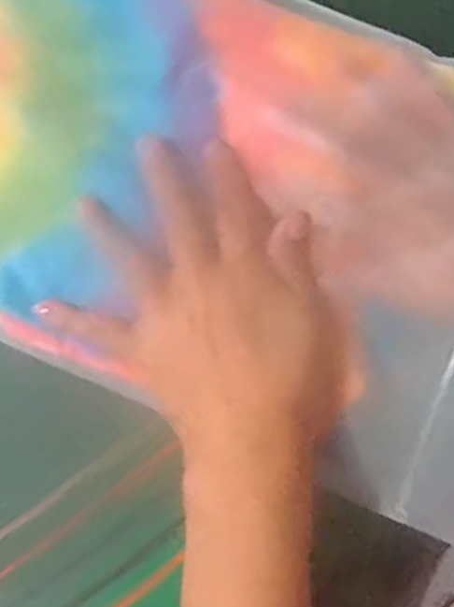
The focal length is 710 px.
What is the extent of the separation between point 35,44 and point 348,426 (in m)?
0.256

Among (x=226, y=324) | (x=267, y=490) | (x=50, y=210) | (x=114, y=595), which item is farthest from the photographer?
(x=114, y=595)

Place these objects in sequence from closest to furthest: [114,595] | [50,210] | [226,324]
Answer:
[226,324] < [50,210] < [114,595]

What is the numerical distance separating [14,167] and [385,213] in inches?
7.59

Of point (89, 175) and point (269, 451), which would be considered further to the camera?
point (89, 175)

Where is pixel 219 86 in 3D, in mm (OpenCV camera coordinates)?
(-4, -116, 373)

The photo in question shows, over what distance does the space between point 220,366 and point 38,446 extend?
0.513 ft

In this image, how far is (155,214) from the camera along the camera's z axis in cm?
35.3

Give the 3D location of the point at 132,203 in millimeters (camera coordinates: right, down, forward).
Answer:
(-48, -51, 356)

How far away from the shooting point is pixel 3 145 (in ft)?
1.214

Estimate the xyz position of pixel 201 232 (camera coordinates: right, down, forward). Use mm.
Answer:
(-13, -35, 350)

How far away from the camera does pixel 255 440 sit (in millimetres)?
310

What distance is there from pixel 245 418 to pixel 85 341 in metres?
0.098

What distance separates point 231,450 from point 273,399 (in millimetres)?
29

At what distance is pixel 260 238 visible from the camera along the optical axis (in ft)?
1.149

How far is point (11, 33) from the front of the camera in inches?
14.76

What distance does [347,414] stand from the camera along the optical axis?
342 mm

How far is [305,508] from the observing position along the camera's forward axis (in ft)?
0.997

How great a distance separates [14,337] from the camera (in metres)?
0.369

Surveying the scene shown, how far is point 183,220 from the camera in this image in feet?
1.157

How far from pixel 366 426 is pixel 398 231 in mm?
95

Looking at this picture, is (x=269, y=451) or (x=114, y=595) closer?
(x=269, y=451)
